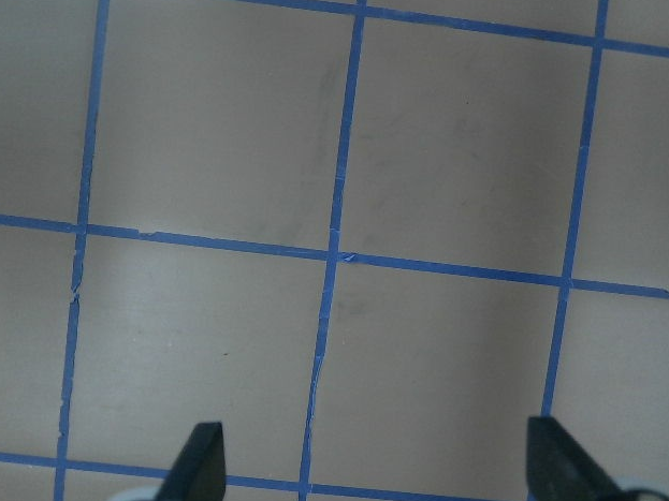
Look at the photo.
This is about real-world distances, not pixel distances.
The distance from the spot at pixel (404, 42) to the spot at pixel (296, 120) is thirteen centimetres.
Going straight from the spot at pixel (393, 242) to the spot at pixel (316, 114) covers fifteen centimetres.
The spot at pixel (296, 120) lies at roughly forty-eight centimetres from the camera.
